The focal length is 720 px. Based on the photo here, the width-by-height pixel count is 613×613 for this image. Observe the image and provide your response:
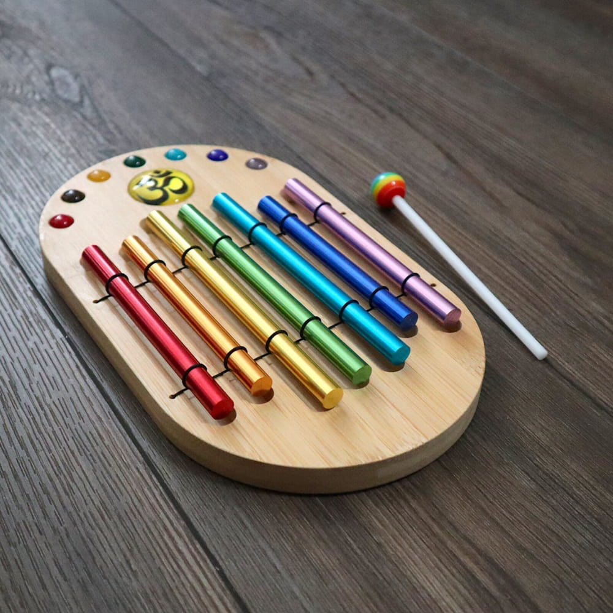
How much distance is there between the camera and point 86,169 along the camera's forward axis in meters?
0.73

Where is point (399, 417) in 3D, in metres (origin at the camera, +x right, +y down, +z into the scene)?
(0.07, 0.08, 0.51)

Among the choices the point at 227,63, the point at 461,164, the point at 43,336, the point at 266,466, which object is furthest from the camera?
the point at 227,63

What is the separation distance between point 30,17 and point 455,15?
631 millimetres

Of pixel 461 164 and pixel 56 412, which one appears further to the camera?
pixel 461 164

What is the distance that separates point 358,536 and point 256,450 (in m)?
0.09

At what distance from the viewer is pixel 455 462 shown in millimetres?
518

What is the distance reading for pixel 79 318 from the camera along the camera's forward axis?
60 centimetres

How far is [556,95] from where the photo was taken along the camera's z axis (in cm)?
94

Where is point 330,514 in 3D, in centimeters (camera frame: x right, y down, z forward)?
(2, 14, 48)

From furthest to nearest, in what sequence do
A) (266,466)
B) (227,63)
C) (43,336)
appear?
(227,63), (43,336), (266,466)

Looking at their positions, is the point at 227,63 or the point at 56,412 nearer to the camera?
the point at 56,412

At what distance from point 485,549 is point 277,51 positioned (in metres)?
0.76

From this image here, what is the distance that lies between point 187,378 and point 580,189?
51 centimetres

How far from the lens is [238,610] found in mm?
437

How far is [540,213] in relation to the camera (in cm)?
76

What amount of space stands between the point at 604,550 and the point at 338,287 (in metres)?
0.28

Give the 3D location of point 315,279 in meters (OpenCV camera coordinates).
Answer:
(0.01, -0.02, 0.60)

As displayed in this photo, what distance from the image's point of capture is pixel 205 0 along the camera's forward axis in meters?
1.11

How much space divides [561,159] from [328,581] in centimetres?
59

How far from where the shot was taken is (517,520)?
0.48 m

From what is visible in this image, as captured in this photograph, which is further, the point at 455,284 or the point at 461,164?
the point at 461,164

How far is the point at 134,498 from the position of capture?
489mm
